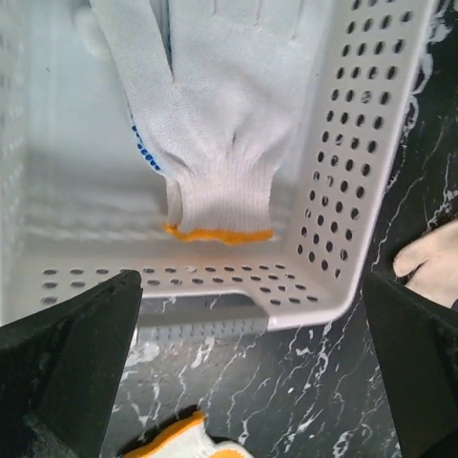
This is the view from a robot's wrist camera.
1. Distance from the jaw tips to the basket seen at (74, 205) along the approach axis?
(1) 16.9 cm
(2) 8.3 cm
(2)
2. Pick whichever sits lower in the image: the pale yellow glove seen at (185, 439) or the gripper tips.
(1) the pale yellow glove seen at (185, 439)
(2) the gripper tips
(1)
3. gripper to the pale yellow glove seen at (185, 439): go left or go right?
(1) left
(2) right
(1)
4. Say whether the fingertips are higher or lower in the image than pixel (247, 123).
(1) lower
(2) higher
(1)
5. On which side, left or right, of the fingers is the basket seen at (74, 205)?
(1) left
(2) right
(1)
